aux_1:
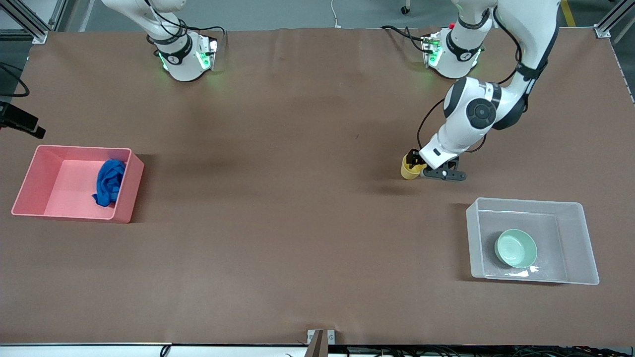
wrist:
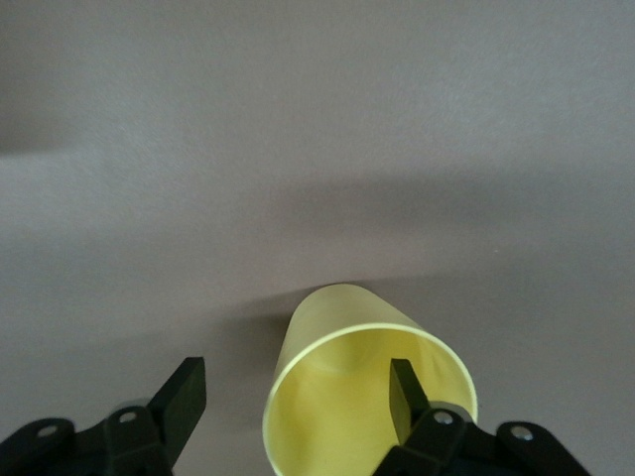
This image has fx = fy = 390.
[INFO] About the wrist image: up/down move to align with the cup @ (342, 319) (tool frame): up 0.037 metres
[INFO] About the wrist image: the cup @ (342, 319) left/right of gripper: right
